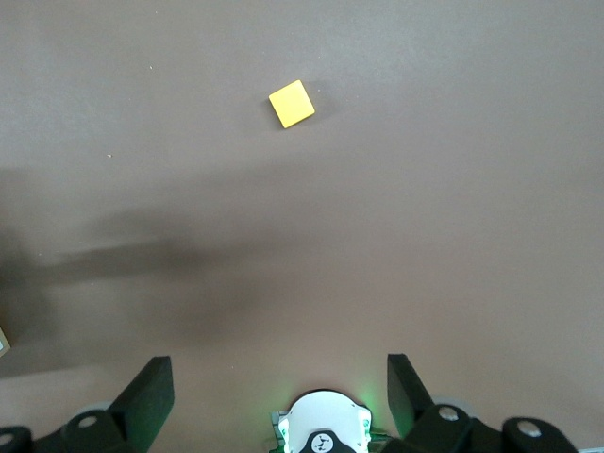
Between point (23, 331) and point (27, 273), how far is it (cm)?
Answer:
12.9 cm
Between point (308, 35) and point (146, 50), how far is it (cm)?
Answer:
23.9 cm
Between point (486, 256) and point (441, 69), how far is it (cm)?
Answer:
32.0 cm
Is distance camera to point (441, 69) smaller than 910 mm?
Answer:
Yes
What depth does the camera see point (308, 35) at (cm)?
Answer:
52.7 cm
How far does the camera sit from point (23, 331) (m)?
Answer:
0.689 m
